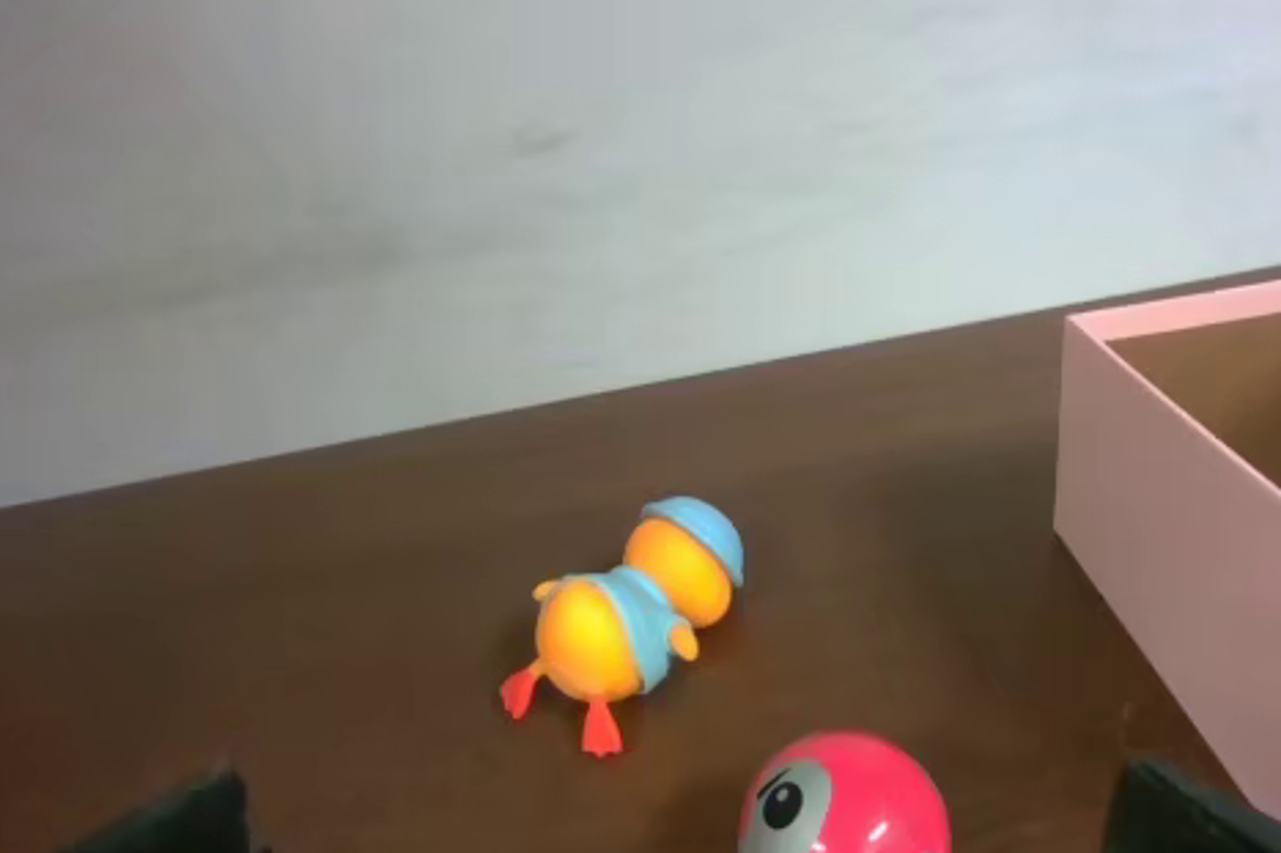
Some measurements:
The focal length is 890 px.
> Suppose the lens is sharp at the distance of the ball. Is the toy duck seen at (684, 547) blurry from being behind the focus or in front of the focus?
behind the focus
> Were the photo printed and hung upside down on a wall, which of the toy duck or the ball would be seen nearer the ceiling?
the ball
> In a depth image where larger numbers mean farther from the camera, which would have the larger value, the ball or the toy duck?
the toy duck
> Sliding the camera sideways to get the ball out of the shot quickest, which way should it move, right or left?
left
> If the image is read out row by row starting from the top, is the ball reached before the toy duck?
no
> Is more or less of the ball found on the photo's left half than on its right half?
less
